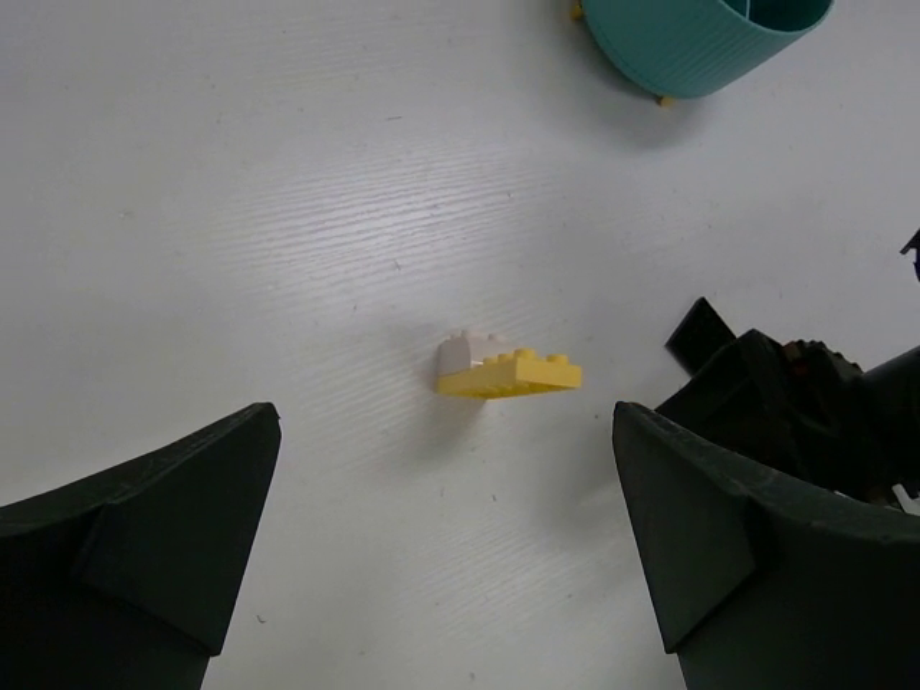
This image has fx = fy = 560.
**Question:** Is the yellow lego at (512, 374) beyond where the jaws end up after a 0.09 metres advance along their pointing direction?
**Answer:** no

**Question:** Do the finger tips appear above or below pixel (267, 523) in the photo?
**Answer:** above

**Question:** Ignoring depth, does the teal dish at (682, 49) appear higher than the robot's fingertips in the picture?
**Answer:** yes

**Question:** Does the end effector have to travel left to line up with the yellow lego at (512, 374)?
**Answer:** no

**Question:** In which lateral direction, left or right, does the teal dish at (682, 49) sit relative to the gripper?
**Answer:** right

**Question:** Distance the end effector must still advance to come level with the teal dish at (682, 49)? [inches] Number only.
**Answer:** 10.8

